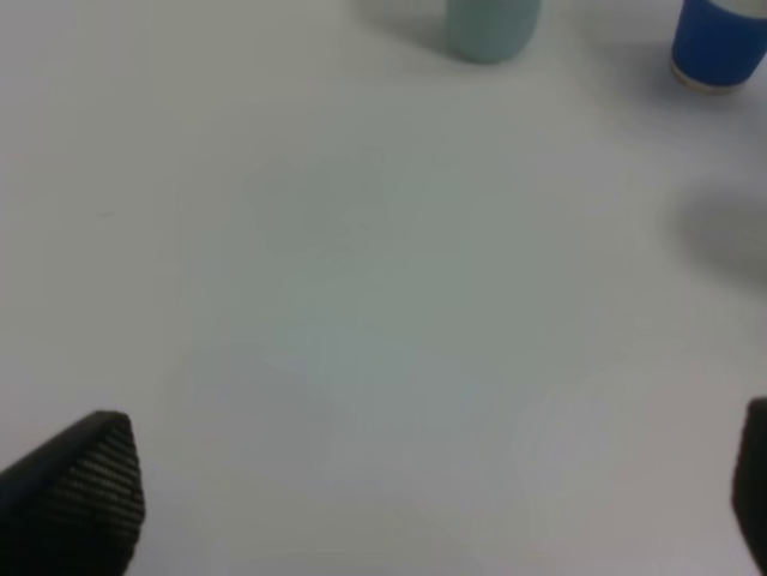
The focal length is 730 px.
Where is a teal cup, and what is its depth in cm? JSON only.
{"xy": [490, 27], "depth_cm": 43.8}
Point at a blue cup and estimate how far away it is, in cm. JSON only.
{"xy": [719, 41], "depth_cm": 41.0}
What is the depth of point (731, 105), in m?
0.446
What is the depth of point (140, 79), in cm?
46.6
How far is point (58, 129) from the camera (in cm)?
43.6
